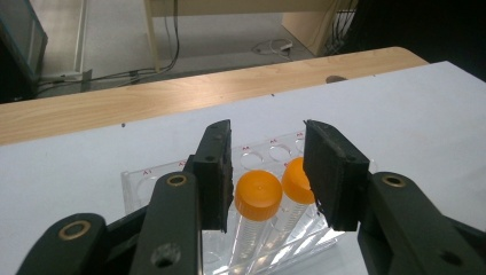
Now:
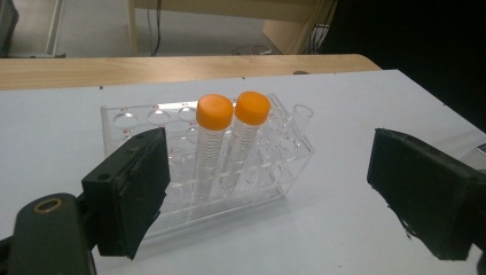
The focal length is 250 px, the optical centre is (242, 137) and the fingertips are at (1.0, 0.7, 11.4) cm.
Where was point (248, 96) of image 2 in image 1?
[296, 166]
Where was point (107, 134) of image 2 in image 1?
[129, 211]
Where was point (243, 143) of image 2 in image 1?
[292, 217]
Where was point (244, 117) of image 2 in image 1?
[293, 193]
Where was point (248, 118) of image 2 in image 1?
[297, 195]
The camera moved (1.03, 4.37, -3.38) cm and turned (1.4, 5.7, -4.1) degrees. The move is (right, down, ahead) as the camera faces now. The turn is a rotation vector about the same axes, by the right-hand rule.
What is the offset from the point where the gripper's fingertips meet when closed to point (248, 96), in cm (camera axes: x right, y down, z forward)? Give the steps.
Match in image 1: (296, 166)
Lens distortion: small
Corrected for the turn = (296, 166) rotated by (-1.4, -5.7, 4.1) degrees = (268, 175)
Shift in y = 175 - 96 = 79 px
Pixels from centre = 175 - 137 = 38 px
Depth = (focal length * move down - pixels from centre * move ahead) / shift = (250 * 4.37 - 38 * (-3.38)) / 79 = (1092.5 - (-128.44)) / 79 = 1220.94 / 79 = 15.5 cm
Right of the camera = (x - centre x) * depth / focal length = (248 - 242) * 15.5 / 250 = 0.4 cm
Down from the camera = (y - centre y) * depth / focal length = (96 - 137) * 15.5 / 250 = -2.5 cm
Offset = (right, down, depth) - fingertips = (0.4, -2.5, 15.5) - (1.0, 0.7, 11.4) = (-0.6, -3.2, 4.1) cm
Between the fingers? no
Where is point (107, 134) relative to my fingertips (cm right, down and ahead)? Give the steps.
Match in image 1: (129, 211)
Lens distortion: small
Corrected for the turn = (129, 211) rotated by (-1.4, -5.7, 4.1) degrees = (91, 212)
Shift in y = 212 - 134 = 78 px
Pixels from centre = 212 - 137 = 75 px
Depth = (focal length * move down - pixels from centre * move ahead) / shift = (250 * 4.37 - 75 * (-3.38)) / 78 = (1092.5 - (-253.5)) / 78 = 1346 / 78 = 17.3 cm
Right of the camera = (x - centre x) * depth / focal length = (107 - 242) * 17.3 / 250 = -9.3 cm
Down from the camera = (y - centre y) * depth / focal length = (134 - 137) * 17.3 / 250 = -0.2 cm
Offset = (right, down, depth) - fingertips = (-9.3, -0.2, 17.3) - (1.0, 0.7, 11.4) = (-10.3, -0.9, 5.9) cm
Between the fingers? no
